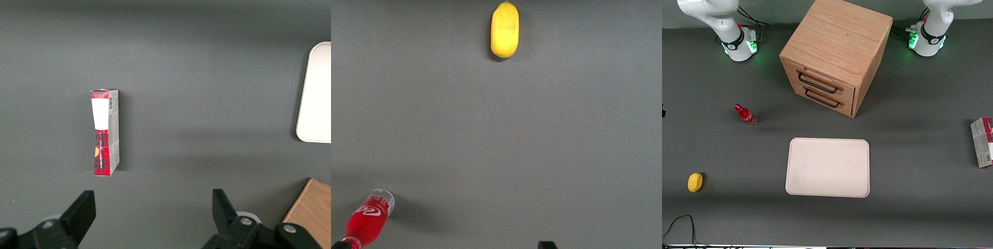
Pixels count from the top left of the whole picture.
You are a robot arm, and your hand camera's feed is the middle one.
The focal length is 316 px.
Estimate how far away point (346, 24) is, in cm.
54.2
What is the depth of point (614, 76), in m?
0.568
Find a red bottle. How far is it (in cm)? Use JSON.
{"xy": [368, 217], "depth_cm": 48.0}
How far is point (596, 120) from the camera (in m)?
0.581
